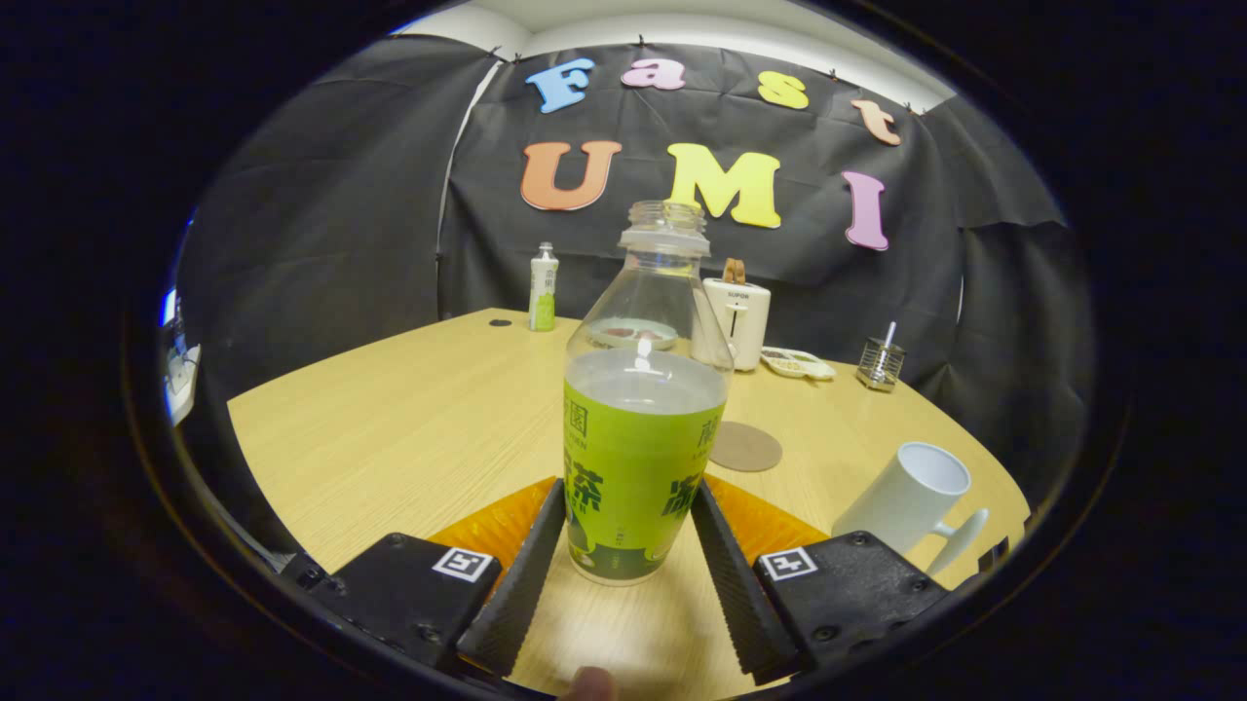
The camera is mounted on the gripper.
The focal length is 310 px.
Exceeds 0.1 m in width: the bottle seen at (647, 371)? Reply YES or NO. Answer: NO
